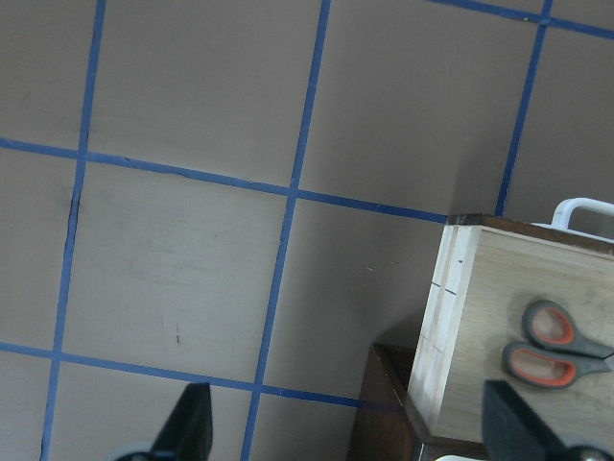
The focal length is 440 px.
Input: Figure out whether the scissors lies left or right of the hand. Tell me briefly.
Output: Right, as far as I can tell.
Input: Tell me whether the jaws would still fall short of the scissors once pushed 20 inches along their axis. Yes or no?
Output: no
